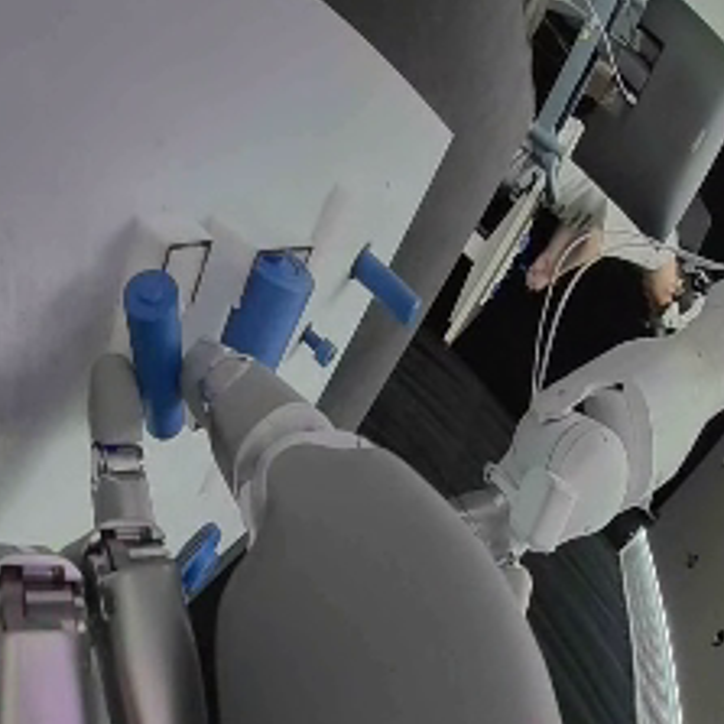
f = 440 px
How far away does pixel (478, 124) sit from the point where this was shot?

Estimated at 40.9 cm.

If I'm looking through this camera, how far away is pixel (271, 134)?

15.0 cm from the camera.

How far off is pixel (34, 56) from pixel (238, 245)?

I'd say 7.8 cm.

How much distance separates the camera from pixel (485, 245)?

162.3 cm or so.

